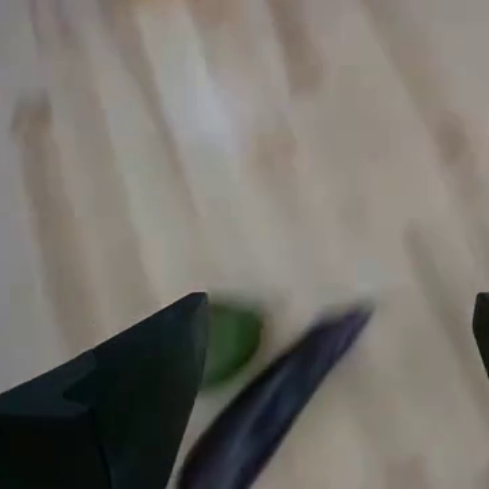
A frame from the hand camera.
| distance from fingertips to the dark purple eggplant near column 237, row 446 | 17.8 cm |
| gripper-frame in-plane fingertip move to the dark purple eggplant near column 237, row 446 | left by 5.3 cm, down by 14.0 cm |
